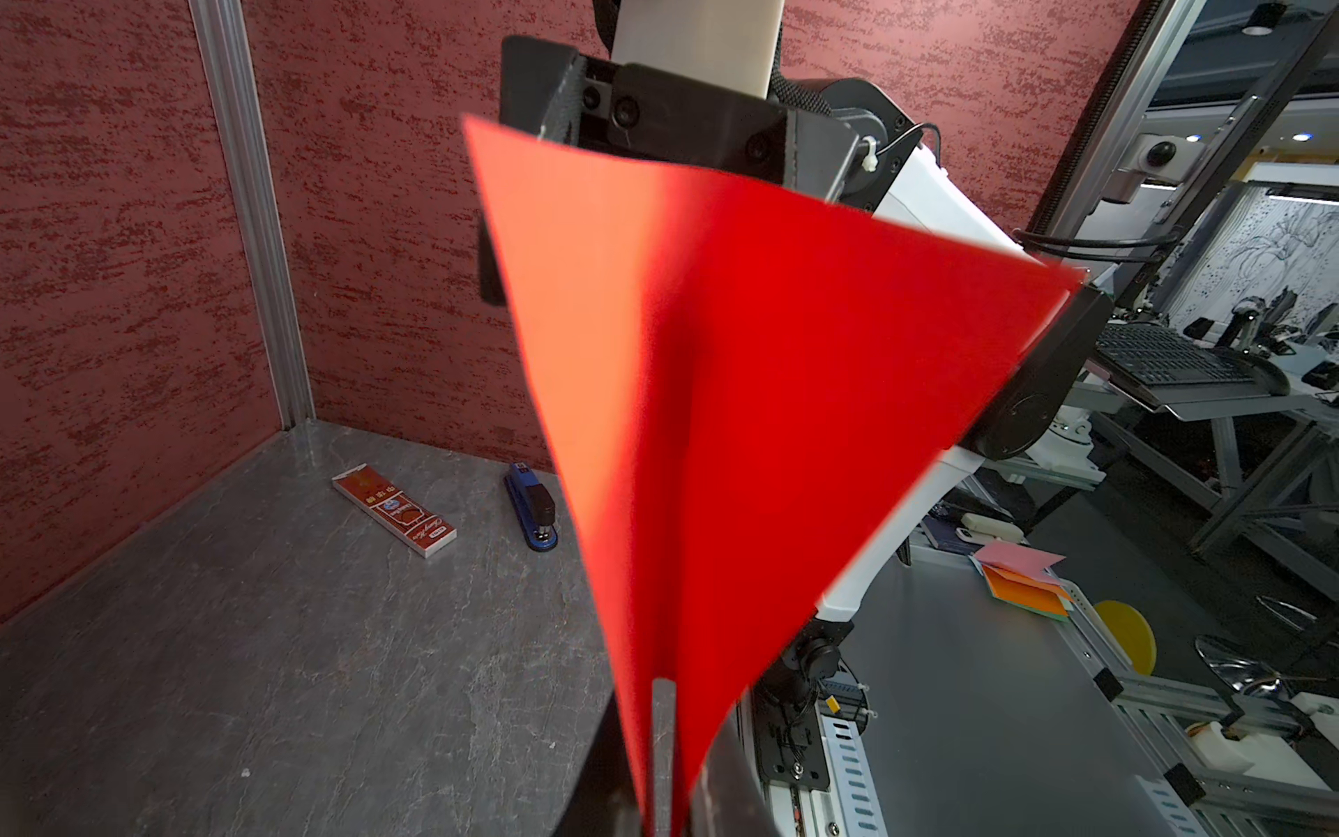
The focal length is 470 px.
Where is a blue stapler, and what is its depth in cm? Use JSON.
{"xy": [533, 506], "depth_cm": 64.7}
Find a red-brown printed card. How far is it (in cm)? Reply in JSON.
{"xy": [395, 510], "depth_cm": 63.6}
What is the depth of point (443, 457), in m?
0.760
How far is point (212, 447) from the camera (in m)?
0.652
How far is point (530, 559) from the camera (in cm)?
63.0
